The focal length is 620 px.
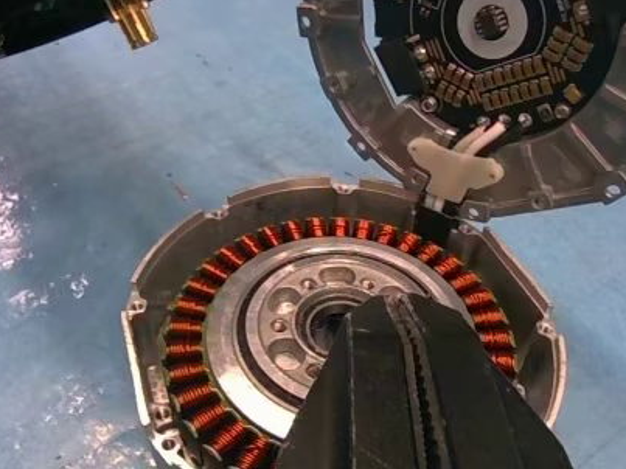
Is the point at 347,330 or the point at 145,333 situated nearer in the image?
the point at 347,330

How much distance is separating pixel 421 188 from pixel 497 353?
47mm

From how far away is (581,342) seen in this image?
0.175 meters

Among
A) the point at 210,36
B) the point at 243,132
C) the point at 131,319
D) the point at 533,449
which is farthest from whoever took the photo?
the point at 210,36

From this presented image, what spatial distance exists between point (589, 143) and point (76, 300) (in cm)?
14.2

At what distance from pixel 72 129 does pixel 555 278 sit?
0.607ft

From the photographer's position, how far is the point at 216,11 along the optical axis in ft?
0.990

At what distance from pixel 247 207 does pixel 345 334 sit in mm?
85

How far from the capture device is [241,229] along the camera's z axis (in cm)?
16.3

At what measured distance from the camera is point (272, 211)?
0.166m

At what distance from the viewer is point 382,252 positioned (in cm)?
15.6

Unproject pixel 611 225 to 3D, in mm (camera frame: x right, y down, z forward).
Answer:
(104, -3, 210)

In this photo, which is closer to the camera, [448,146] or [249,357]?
[249,357]

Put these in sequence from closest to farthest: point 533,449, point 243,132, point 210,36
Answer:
point 533,449 → point 243,132 → point 210,36

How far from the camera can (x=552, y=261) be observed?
19.7 centimetres

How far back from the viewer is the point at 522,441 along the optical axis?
2.65 inches

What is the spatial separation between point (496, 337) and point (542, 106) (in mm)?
54

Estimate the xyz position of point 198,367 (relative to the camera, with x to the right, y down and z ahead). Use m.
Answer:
(-0.024, 0.028, 0.131)

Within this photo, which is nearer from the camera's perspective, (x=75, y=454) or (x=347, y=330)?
(x=347, y=330)

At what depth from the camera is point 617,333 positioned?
0.178 m

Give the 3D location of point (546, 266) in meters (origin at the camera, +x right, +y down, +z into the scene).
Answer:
(0.075, 0.010, 0.195)

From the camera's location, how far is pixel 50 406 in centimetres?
15.4

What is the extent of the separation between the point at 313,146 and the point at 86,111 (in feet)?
0.312
